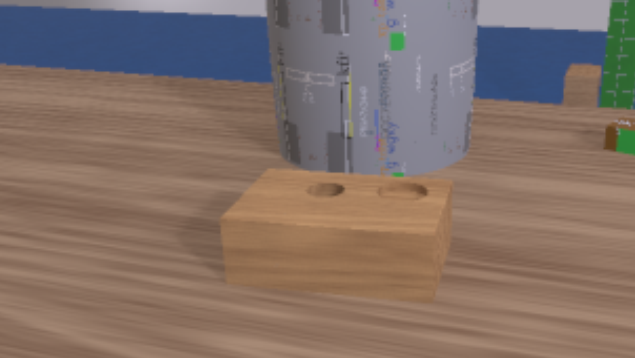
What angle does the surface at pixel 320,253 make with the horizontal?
90°
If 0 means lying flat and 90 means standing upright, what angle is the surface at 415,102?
89°
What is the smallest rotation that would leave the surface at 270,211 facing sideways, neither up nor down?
88°
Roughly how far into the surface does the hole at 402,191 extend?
0.3 cm
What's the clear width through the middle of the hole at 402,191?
1.7 cm
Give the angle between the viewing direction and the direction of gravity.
69°
